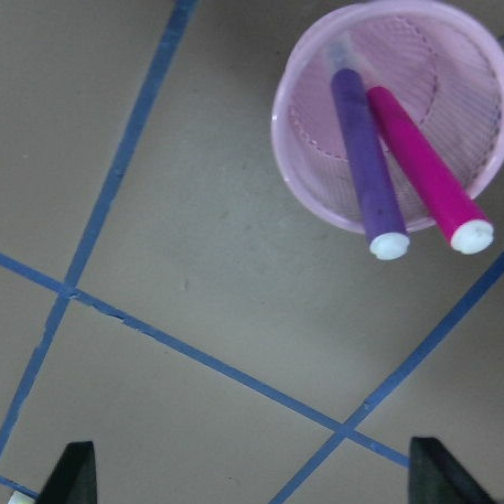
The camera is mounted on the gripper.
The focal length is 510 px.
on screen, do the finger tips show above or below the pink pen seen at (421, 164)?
The finger tips appear below the pink pen seen at (421, 164) in the image.
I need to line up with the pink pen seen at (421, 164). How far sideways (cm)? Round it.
Just about 9 centimetres to the right.
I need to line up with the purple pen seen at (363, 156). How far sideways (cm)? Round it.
Just about 6 centimetres to the right.
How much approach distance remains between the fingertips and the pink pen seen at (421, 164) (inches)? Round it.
Around 4 inches forward.
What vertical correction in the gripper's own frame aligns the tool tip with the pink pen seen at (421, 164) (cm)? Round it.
Go 10 centimetres up.
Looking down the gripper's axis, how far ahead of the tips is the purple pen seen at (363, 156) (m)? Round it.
Close to 0.10 metres.
